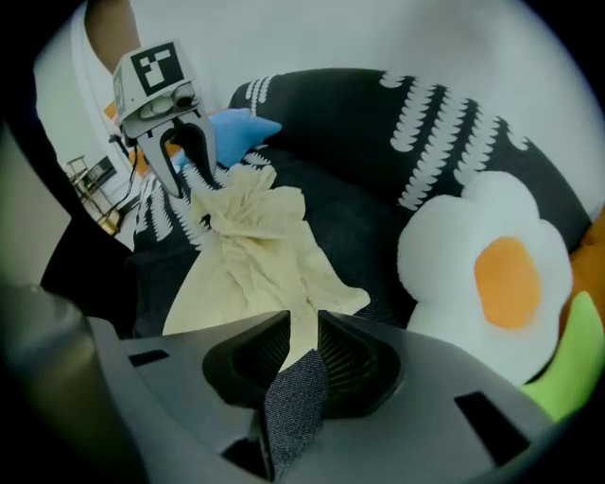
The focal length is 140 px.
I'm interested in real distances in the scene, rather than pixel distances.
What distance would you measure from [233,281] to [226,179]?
285mm

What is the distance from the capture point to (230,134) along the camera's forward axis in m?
0.336

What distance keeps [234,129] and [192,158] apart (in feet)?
0.886

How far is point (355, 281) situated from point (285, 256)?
0.325 ft

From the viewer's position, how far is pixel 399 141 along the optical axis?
214mm

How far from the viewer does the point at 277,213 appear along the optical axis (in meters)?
0.235

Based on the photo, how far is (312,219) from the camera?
256 mm

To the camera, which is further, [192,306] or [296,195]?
[296,195]

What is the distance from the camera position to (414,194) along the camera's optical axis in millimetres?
241

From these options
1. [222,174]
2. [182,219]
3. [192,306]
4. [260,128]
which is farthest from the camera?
[260,128]

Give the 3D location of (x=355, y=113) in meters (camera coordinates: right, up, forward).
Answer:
(0.114, 0.285, 0.246)

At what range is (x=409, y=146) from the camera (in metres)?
0.206

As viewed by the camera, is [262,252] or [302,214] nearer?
[262,252]

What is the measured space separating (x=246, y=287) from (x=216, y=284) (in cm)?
4.5

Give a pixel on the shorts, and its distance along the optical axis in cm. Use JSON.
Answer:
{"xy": [250, 246], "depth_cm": 17.9}

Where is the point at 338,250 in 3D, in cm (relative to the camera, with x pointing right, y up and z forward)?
(5.2, -1.5, 21.3)

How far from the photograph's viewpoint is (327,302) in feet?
0.498

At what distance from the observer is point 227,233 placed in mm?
187
